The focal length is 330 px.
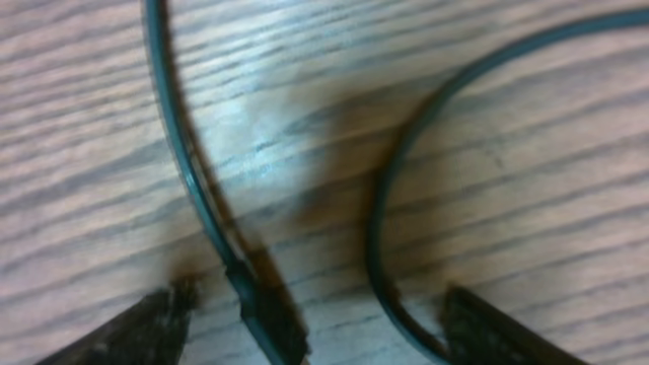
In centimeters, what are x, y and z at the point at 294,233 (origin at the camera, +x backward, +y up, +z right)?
(-8.7, -1.4, -0.7)

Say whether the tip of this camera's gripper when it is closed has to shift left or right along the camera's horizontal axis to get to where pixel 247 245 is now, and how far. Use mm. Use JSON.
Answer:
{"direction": "left", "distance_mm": 20}

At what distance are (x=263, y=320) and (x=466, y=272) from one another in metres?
0.06

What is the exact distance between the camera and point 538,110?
7.9 centimetres

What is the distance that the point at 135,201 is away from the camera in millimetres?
86

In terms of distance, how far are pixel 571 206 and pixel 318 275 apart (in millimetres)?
68

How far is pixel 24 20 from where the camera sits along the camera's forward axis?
77 mm

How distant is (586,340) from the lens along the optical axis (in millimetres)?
92

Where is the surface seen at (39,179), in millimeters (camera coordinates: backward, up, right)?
(-86, 0, -74)

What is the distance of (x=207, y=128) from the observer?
0.08 m

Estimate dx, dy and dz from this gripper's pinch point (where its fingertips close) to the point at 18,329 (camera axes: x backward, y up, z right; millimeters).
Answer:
(0, -8, -88)

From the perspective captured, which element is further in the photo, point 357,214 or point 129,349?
point 357,214

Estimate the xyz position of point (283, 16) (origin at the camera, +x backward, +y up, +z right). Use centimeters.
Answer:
(-7.6, 3.8, -0.9)

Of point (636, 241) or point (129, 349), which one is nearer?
point (129, 349)

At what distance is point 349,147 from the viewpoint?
8.2 cm

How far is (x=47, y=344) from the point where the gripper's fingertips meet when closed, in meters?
0.08

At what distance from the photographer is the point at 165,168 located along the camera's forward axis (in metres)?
0.08

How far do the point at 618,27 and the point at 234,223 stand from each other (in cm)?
10.3

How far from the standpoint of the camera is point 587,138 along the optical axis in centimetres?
8.0

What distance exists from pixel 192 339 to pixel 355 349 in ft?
0.15

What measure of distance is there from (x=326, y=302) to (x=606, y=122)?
0.09 metres

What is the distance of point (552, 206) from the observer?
0.08 metres

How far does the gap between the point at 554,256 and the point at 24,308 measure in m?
0.15
